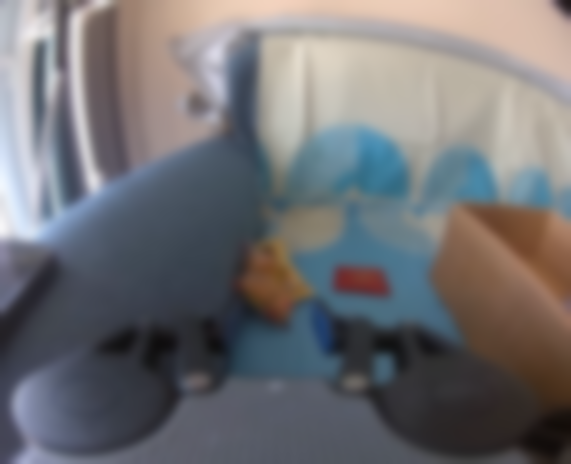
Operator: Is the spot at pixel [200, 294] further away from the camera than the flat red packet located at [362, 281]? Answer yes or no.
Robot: No
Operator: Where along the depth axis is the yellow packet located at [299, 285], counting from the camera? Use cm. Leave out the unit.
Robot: 34.3
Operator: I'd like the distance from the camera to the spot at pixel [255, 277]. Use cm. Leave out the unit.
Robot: 30.8
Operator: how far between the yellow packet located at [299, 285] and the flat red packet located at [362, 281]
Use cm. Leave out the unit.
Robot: 9.4
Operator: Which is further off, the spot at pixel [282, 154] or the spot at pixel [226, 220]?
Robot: spot at pixel [282, 154]
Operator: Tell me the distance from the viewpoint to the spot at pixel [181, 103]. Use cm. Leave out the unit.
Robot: 58.0
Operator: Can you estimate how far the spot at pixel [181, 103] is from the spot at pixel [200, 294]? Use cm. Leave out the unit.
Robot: 57.3
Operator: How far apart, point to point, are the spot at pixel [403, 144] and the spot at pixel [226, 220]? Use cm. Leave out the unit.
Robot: 43.4
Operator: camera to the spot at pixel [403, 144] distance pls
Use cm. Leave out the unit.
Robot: 51.9
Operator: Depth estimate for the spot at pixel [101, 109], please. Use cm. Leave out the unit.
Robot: 59.1
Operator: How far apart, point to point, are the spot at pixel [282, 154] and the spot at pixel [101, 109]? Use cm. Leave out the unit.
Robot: 57.9
